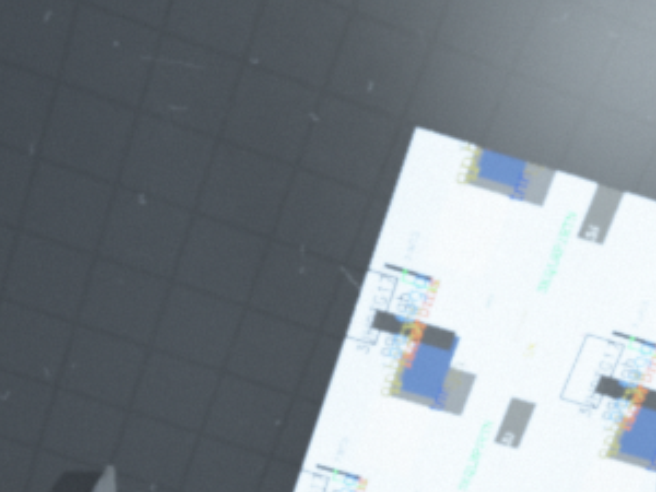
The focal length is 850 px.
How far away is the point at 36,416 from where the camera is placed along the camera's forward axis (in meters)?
0.272

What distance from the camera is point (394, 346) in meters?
0.254

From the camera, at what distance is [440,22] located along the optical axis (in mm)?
220

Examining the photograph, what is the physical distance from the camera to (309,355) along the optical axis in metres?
0.258

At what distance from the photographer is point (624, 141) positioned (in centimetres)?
22.7

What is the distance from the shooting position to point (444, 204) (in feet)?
0.779

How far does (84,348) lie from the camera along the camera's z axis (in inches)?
10.31

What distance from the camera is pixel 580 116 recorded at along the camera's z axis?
0.741 ft

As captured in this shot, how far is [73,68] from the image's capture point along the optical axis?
9.11 inches
